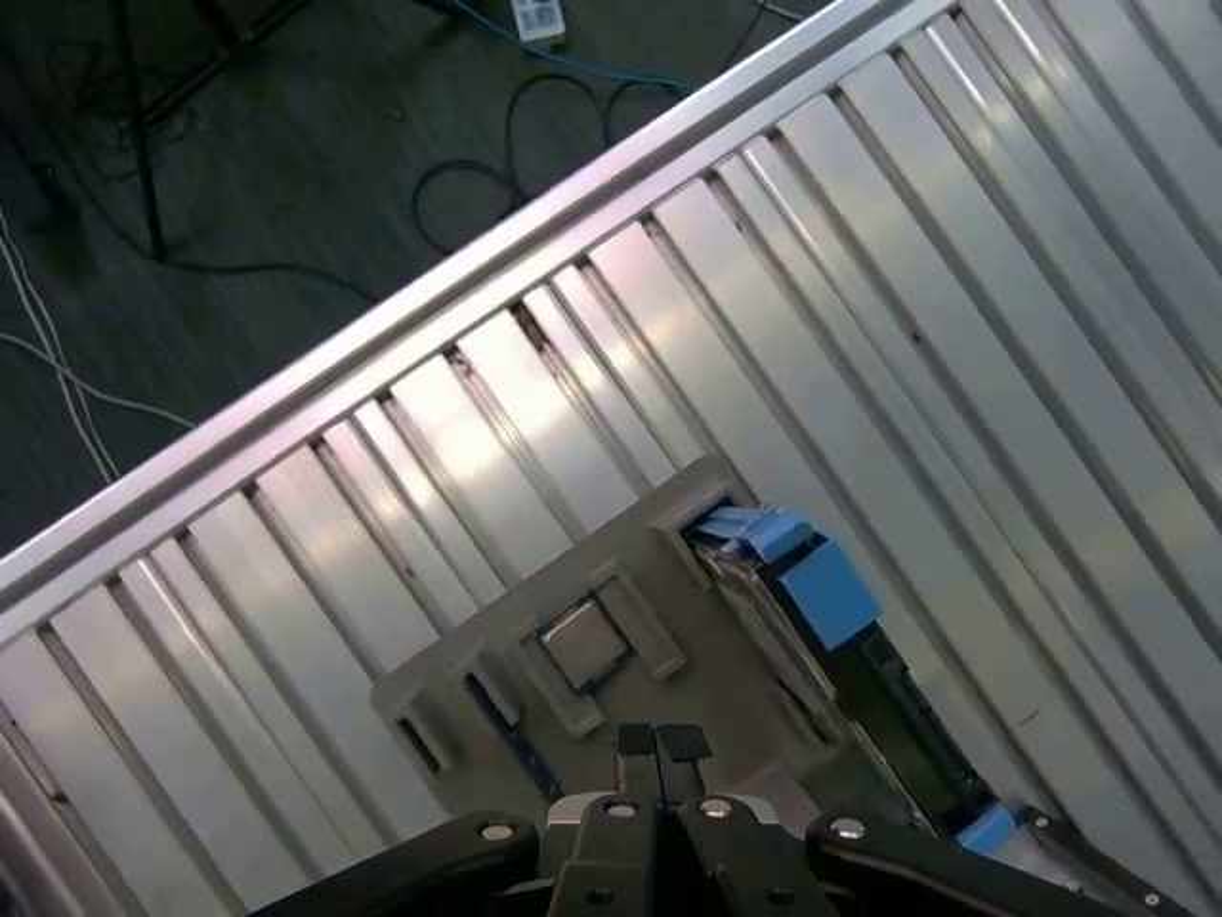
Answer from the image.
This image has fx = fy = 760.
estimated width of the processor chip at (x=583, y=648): 3.1 cm
